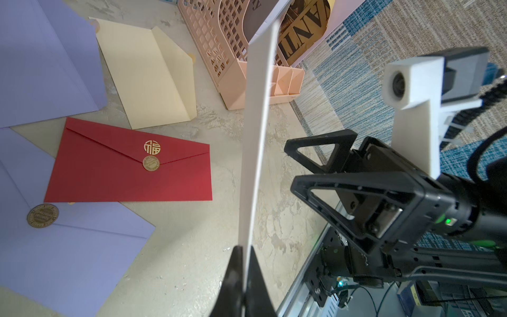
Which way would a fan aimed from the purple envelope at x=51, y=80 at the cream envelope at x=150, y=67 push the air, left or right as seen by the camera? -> Right.
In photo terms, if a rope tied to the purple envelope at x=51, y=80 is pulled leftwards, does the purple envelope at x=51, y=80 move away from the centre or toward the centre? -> Away from the centre.
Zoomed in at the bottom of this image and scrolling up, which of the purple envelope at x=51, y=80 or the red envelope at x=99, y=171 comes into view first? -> The red envelope.
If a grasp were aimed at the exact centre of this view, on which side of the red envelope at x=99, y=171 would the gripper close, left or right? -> Right.
